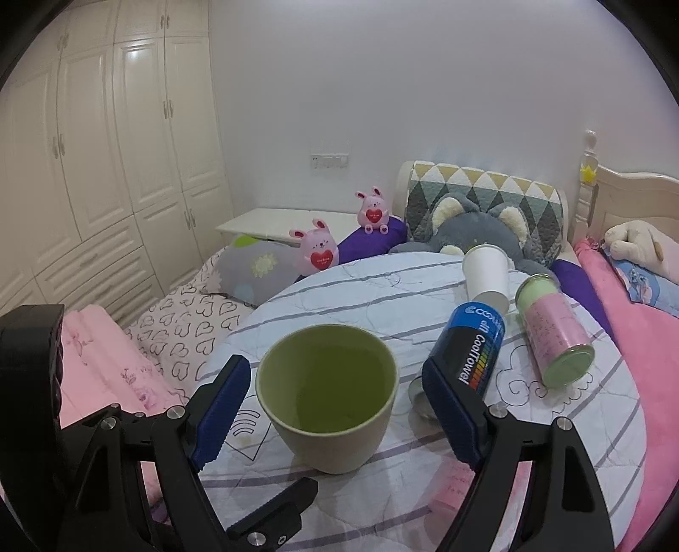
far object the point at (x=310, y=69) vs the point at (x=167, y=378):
the point at (x=310, y=69)
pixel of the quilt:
(x=369, y=276)
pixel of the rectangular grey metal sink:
rectangular grey metal sink not visible
